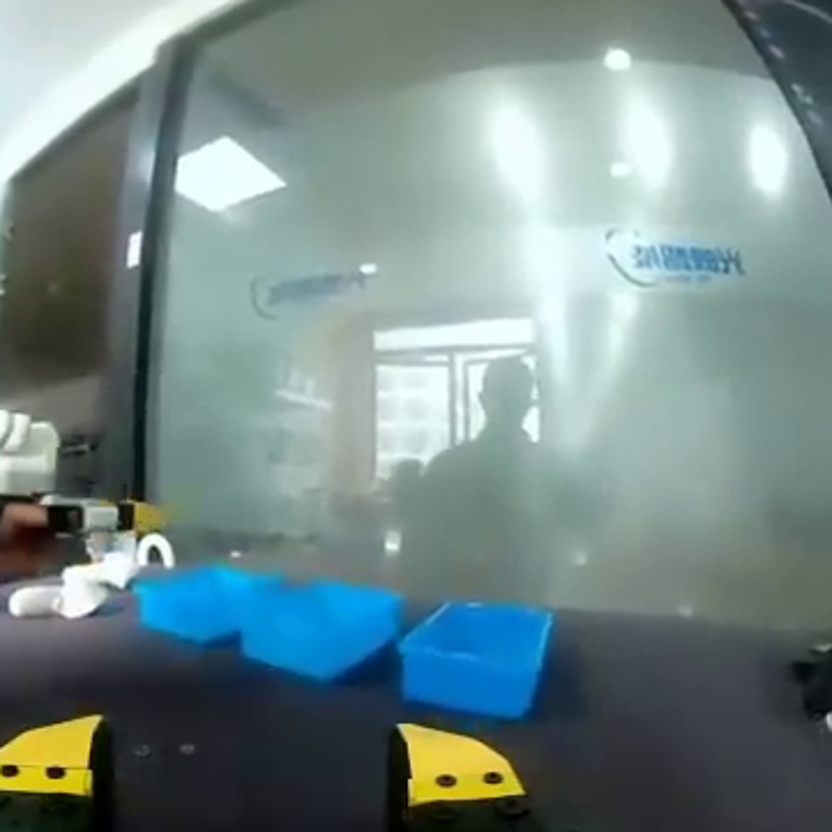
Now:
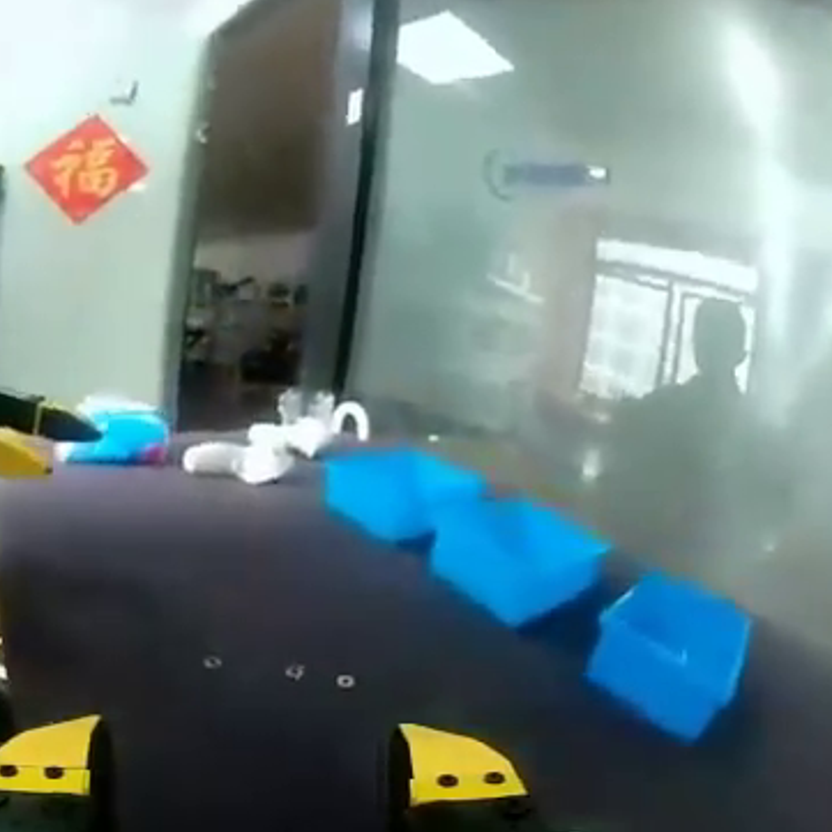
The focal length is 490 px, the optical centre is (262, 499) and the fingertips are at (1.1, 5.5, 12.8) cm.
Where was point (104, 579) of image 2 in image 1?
out of view
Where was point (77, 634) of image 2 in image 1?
out of view
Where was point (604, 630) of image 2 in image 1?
[406, 656]
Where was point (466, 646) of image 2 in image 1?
[291, 702]
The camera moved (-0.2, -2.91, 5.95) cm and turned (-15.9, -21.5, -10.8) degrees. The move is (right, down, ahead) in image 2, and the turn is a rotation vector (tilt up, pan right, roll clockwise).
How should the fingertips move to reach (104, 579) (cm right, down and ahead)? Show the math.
Match in image 1: out of view, so can't triangulate
Depth ≈ 35.2 cm
Right of the camera ≈ -11.9 cm
Down from the camera ≈ 6.0 cm
From the fingertips = (right, down, depth) - fingertips = (-11.9, 6.0, 35.2) - (1.1, 5.5, 12.8) = (-13.0, 0.5, 22.4) cm
Between the fingers? no
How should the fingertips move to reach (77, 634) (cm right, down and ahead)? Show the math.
Match in image 1: out of view, so can't triangulate
Depth ≈ 28.7 cm
Right of the camera ≈ -11.8 cm
Down from the camera ≈ 8.6 cm
From the fingertips = (right, down, depth) - fingertips = (-11.8, 8.6, 28.7) - (1.1, 5.5, 12.8) = (-12.9, 3.1, 15.9) cm
Between the fingers? no
